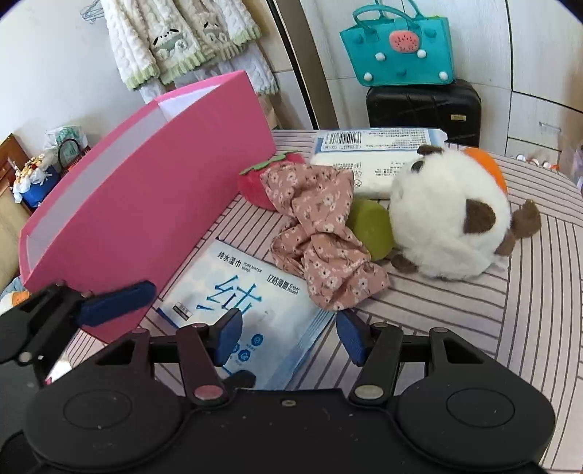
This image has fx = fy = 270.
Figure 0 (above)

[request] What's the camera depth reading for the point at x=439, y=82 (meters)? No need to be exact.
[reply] Judging by eye, the point at x=439, y=82 is 0.54 metres from the camera.
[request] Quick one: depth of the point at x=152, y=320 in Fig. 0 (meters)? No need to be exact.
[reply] Judging by eye, the point at x=152, y=320 in Fig. 0 is 0.20 metres from the camera.
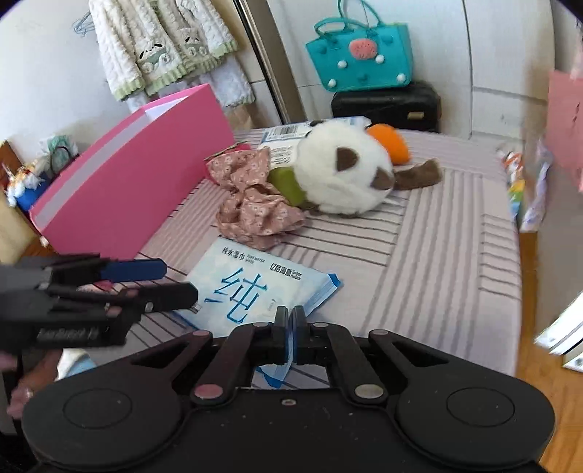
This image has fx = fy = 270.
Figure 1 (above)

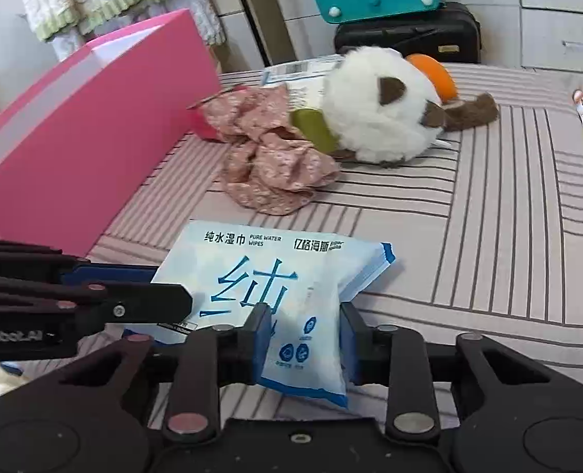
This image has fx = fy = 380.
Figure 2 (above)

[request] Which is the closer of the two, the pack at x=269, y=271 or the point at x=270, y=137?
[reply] The pack at x=269, y=271 and the point at x=270, y=137 differ in depth, and the closer of them is the pack at x=269, y=271.
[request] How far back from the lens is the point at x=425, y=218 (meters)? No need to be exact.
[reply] The camera depth at the point at x=425, y=218 is 0.21 metres.
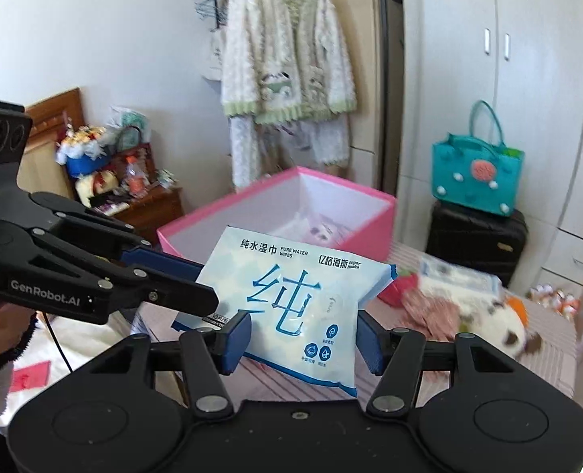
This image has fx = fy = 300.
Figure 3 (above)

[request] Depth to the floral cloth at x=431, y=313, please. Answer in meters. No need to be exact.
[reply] The floral cloth at x=431, y=313 sits 0.30 metres from the camera.
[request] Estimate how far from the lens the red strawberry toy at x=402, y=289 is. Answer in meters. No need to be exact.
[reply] Relative to the camera, the red strawberry toy at x=402, y=289 sits at a depth of 0.36 metres.
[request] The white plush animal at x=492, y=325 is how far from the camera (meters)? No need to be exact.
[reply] The distance between the lens and the white plush animal at x=492, y=325 is 0.26 metres.
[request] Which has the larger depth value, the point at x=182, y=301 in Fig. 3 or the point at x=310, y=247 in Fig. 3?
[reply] In terms of distance to the camera, between the point at x=182, y=301 in Fig. 3 and the point at x=310, y=247 in Fig. 3 the larger belongs to the point at x=310, y=247 in Fig. 3.
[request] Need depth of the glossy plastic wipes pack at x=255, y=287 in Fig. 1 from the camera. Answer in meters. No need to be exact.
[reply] In camera coordinates, the glossy plastic wipes pack at x=255, y=287 in Fig. 1 has a depth of 0.20 metres.
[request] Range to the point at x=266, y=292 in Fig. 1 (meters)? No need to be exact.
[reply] The distance from the camera to the point at x=266, y=292 in Fig. 1 comes out to 0.19 metres.
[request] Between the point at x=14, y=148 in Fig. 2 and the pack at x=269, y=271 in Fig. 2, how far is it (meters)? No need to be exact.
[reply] A string stretched from the pack at x=269, y=271 in Fig. 2 to the point at x=14, y=148 in Fig. 2 would measure 0.19 metres.
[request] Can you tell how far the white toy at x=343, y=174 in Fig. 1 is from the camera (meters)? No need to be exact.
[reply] Measured from the camera, the white toy at x=343, y=174 in Fig. 1 is 0.18 metres away.
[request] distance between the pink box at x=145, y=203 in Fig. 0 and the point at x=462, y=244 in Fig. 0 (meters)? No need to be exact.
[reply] From the pink box at x=145, y=203 in Fig. 0 to the point at x=462, y=244 in Fig. 0 it is 0.21 metres.
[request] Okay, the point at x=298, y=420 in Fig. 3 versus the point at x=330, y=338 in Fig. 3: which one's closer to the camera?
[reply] Checking the point at x=298, y=420 in Fig. 3 against the point at x=330, y=338 in Fig. 3, the one with less depth is the point at x=298, y=420 in Fig. 3.
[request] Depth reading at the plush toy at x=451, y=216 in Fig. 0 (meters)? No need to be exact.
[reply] The plush toy at x=451, y=216 in Fig. 0 appears at a camera distance of 0.11 metres.
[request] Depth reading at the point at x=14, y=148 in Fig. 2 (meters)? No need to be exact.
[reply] In camera coordinates, the point at x=14, y=148 in Fig. 2 has a depth of 0.21 metres.
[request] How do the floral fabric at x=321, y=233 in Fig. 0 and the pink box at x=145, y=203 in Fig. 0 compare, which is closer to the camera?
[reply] Of the two, the floral fabric at x=321, y=233 in Fig. 0 and the pink box at x=145, y=203 in Fig. 0, the one nearest the camera is the floral fabric.
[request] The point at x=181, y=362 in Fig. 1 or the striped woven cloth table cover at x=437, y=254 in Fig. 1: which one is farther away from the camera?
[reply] Of the point at x=181, y=362 in Fig. 1 and the striped woven cloth table cover at x=437, y=254 in Fig. 1, the more distant from the viewpoint is the striped woven cloth table cover at x=437, y=254 in Fig. 1.
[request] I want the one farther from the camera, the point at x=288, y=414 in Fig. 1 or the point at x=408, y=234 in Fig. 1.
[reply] Of the point at x=288, y=414 in Fig. 1 and the point at x=408, y=234 in Fig. 1, the one with the larger depth is the point at x=408, y=234 in Fig. 1.
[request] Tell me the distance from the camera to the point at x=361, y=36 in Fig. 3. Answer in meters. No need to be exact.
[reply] From the lens, the point at x=361, y=36 in Fig. 3 is about 1.03 metres away.
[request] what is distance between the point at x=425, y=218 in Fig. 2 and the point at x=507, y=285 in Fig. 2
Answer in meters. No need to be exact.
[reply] From the point at x=425, y=218 in Fig. 2 to the point at x=507, y=285 in Fig. 2 it is 0.06 metres.
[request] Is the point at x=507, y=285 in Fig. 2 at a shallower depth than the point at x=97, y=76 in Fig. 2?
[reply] yes
